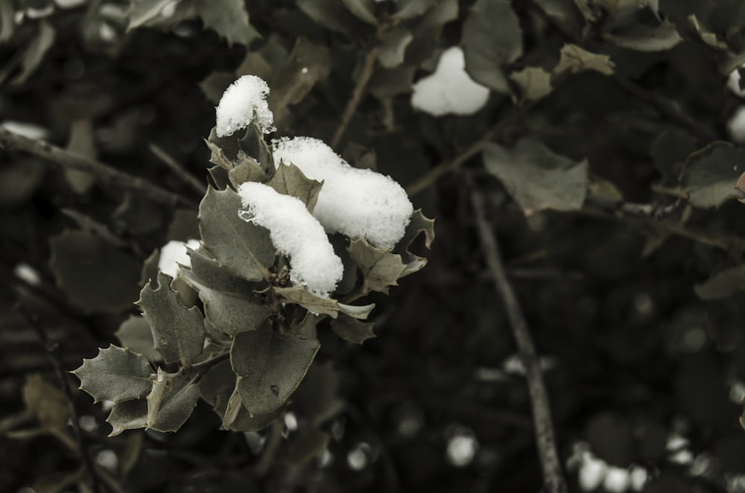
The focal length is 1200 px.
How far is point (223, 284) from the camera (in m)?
0.373
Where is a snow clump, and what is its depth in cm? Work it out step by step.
Position in the image: (349, 193)
Edge pixels: (276, 140), (402, 234)
Size in the image = √((402 - 276)² + (234 - 140)²) = 157 px
True size ≈ 5.2 cm
Depth = focal length · true size / size in the image = 1200 · 5.2 / 157 = 39.7 cm
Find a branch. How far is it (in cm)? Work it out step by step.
Position in the image: (356, 94)
Edge pixels: (333, 147), (375, 48)
Size in the image = √((375 - 333)² + (147 - 48)²) = 108 px
True size ≈ 4.2 cm
Depth = focal length · true size / size in the image = 1200 · 4.2 / 108 = 46.7 cm
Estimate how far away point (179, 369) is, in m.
0.387
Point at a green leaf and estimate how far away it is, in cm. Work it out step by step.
Position in the image: (538, 176)
Edge pixels: (483, 154), (585, 195)
Size in the image = √((585 - 483)² + (195 - 154)²) = 110 px
True size ≈ 4.2 cm
Depth = focal length · true size / size in the image = 1200 · 4.2 / 110 = 45.8 cm
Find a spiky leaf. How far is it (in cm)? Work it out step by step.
Position in the image: (270, 366)
Edge pixels: (243, 404), (293, 334)
Size in the image = √((293 - 243)² + (404 - 334)²) = 86 px
True size ≈ 2.6 cm
Depth = focal length · true size / size in the image = 1200 · 2.6 / 86 = 36.3 cm
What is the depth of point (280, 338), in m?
0.381
